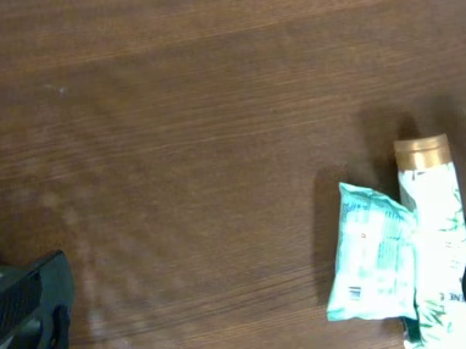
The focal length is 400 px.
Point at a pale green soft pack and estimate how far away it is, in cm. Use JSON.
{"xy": [371, 295], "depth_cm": 36.3}
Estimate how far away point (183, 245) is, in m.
0.387
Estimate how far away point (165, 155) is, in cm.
39.2
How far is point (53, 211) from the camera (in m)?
0.385
